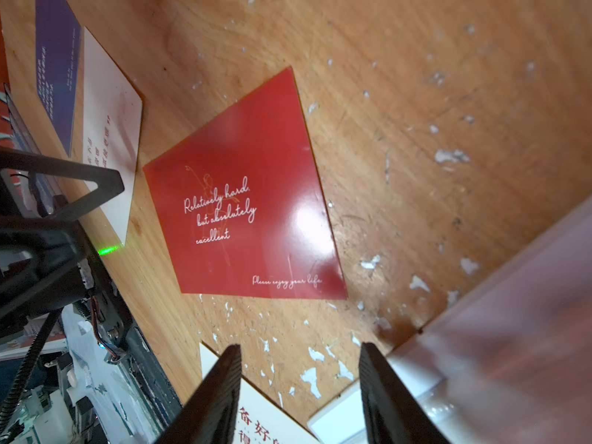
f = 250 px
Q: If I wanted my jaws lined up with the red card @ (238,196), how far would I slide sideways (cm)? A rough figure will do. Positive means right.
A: -3
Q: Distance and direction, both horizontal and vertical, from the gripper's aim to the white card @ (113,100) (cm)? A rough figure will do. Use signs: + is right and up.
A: -15, 8
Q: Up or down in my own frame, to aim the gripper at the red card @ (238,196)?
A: up
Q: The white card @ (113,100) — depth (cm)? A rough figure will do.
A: 19
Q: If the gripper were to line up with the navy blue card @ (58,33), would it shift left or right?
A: left
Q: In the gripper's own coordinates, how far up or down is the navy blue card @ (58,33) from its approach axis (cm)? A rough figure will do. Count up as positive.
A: 13
